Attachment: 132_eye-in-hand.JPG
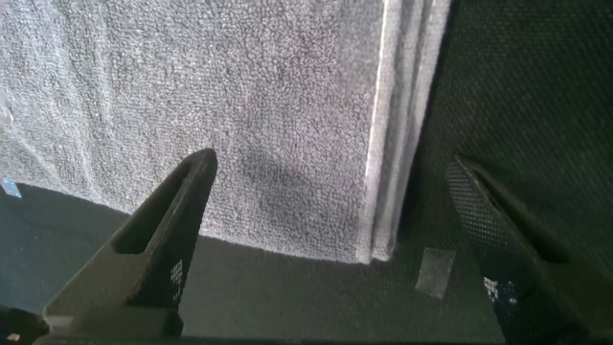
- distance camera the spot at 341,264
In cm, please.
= 17.1
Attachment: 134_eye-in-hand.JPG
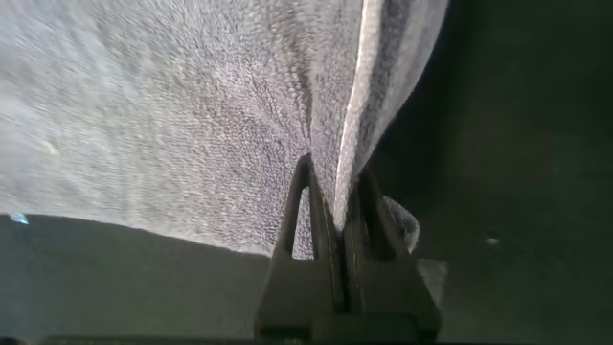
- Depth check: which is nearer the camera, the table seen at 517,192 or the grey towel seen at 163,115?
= table
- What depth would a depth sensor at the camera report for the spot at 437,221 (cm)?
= 15.0
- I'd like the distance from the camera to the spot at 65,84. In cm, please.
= 17.5
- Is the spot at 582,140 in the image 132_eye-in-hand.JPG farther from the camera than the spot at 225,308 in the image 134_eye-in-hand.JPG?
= no
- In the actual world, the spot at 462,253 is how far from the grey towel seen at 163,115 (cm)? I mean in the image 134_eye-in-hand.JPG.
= 17.0
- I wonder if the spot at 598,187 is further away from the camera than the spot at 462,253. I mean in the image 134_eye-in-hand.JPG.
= no
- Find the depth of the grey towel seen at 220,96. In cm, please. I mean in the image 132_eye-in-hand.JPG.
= 13.7
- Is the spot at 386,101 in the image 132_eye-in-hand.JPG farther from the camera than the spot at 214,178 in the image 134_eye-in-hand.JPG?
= no
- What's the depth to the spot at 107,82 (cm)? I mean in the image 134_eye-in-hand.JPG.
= 16.8
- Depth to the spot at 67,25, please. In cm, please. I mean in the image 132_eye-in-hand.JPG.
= 14.7
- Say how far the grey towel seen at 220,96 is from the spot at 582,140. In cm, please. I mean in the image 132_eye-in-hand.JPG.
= 14.1
